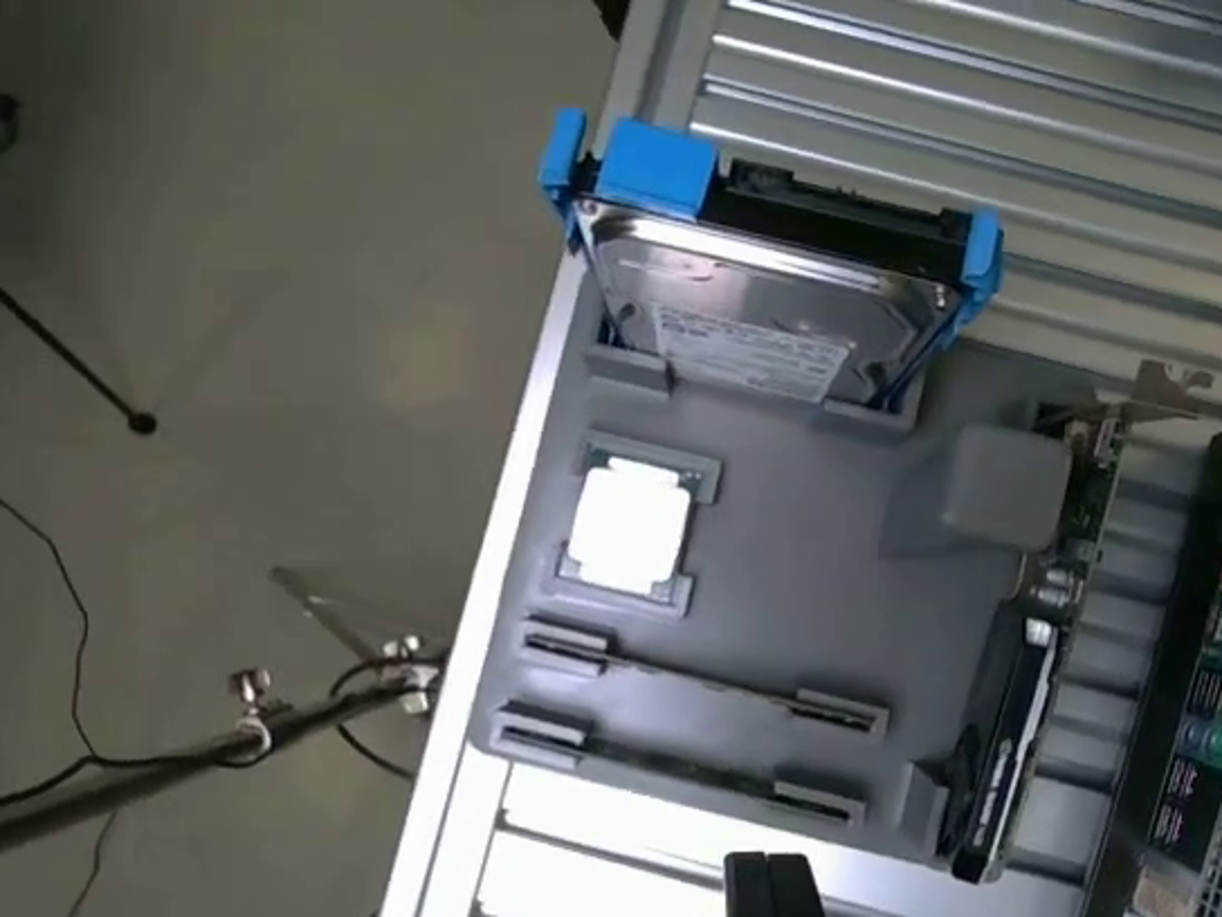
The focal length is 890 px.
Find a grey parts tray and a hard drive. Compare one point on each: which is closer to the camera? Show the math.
Grey parts tray: at (776, 686), depth ≈ 35.2 cm
Hard drive: at (767, 282), depth ≈ 22.3 cm
Compare the depths: 22.3 < 35.2
Closer to the camera: hard drive
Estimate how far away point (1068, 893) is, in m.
0.356
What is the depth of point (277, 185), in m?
1.264
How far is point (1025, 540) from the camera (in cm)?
21.8
